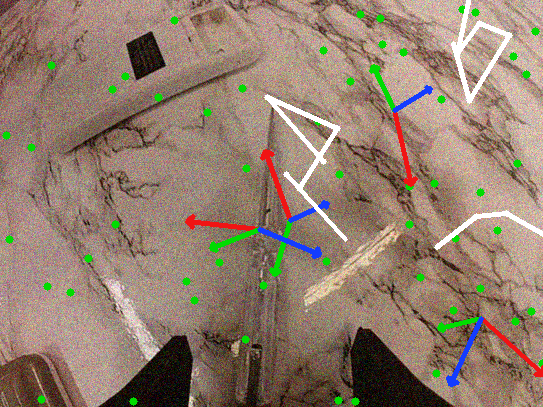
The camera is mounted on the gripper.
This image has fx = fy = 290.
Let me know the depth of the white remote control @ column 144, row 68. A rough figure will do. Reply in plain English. The white remote control @ column 144, row 68 has a depth from the camera of 134 millimeters.
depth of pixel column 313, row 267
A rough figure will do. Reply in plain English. The range from the camera to pixel column 313, row 267 is 116 millimeters.
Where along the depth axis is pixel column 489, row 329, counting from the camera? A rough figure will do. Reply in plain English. By my estimate, pixel column 489, row 329 is 100 millimeters from the camera.
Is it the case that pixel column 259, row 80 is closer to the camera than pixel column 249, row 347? no
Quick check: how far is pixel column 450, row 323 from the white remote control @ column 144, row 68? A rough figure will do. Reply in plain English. The real-world distance between pixel column 450, row 323 and the white remote control @ column 144, row 68 is approximately 192 millimeters.
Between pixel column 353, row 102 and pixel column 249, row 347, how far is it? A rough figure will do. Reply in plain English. A string stretched from pixel column 249, row 347 to pixel column 353, row 102 would measure 125 millimeters.
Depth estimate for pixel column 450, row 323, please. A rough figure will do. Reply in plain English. Pixel column 450, row 323 has a depth from the camera of 103 millimeters.
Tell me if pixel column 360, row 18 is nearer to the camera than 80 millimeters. no
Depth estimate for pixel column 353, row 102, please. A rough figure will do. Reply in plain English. Pixel column 353, row 102 lies at roughly 140 millimeters from the camera.
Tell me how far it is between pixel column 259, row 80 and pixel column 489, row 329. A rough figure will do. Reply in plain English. In the real scene, pixel column 259, row 80 and pixel column 489, row 329 are separated by 172 millimeters, point to point.
